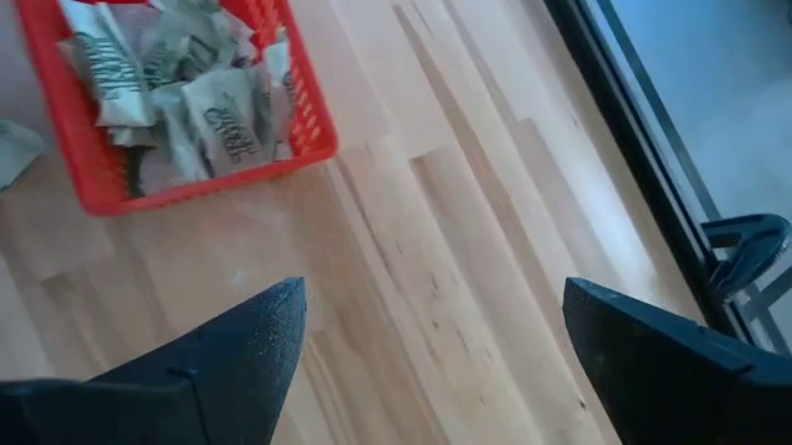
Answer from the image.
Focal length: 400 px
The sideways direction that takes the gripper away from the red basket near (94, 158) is right.
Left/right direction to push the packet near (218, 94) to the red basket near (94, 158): left.
